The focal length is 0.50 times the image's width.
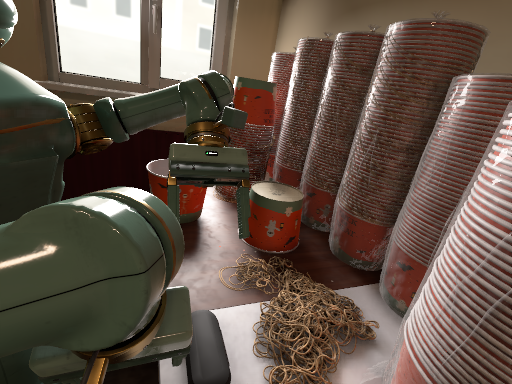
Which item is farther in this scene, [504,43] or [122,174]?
[122,174]

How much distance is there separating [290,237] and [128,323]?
0.575 meters

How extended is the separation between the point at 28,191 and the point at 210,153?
42.1 cm

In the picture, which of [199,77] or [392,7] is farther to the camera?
[392,7]

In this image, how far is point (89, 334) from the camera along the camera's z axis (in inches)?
5.20

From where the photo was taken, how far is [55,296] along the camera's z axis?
0.386 feet

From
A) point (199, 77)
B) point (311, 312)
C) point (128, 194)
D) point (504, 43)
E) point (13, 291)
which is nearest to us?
point (13, 291)

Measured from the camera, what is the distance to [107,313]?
0.424 ft

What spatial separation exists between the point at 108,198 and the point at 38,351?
137mm

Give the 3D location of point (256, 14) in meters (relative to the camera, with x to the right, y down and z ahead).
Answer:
(0.003, -1.016, 1.523)

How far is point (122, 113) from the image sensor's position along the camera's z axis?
0.618 metres

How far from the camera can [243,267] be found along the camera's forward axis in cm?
59.6

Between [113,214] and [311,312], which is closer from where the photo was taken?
[113,214]

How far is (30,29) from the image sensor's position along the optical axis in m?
1.226

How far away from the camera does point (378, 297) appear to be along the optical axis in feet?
1.914

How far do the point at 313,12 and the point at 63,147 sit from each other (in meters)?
1.228

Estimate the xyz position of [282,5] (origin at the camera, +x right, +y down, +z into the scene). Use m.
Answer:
(0.154, -1.083, 1.545)

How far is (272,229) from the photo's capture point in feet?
2.164

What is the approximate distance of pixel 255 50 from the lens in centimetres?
159.8

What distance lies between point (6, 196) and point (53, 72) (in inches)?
48.61

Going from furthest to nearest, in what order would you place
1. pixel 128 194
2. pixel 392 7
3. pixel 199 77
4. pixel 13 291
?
pixel 392 7 > pixel 199 77 > pixel 128 194 > pixel 13 291

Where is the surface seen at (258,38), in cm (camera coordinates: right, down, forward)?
(1.5, -91.0, 157.8)

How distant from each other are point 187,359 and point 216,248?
30.5 cm
